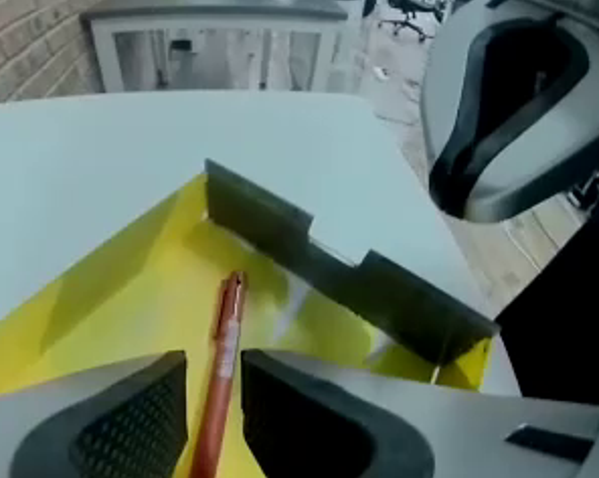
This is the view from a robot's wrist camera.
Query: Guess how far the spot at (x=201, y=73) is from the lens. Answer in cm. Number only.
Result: 193.6
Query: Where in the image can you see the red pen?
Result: (x=227, y=306)
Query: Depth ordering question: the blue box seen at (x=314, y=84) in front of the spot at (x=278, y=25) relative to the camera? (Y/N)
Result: No blue box in view.
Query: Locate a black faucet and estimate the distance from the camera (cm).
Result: Not in frame.
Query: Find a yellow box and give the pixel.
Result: (x=77, y=306)
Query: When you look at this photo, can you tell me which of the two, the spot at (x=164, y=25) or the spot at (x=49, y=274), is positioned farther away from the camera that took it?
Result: spot at (x=164, y=25)
